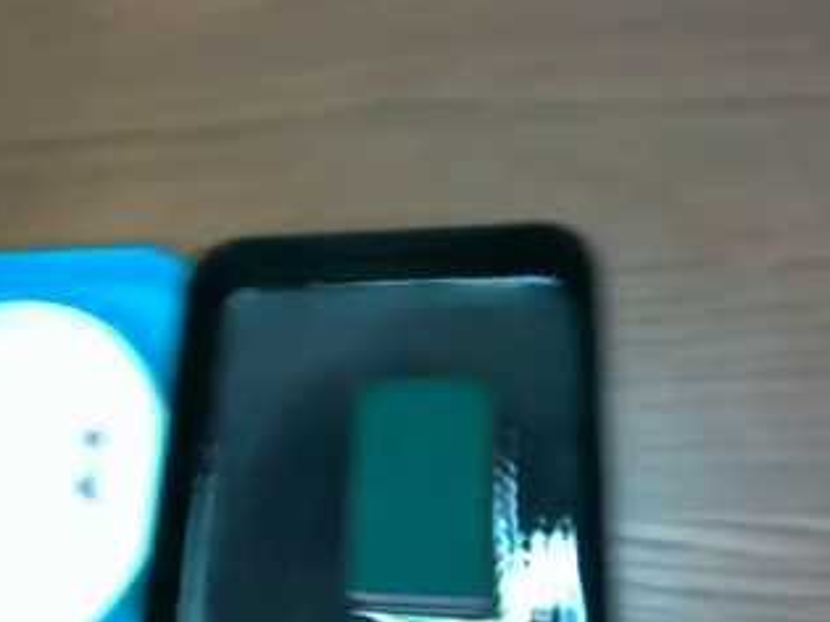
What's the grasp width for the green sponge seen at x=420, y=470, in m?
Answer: about 0.058 m
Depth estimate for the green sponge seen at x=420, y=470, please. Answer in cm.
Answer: about 35.1 cm
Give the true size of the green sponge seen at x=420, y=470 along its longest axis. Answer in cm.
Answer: about 9.6 cm
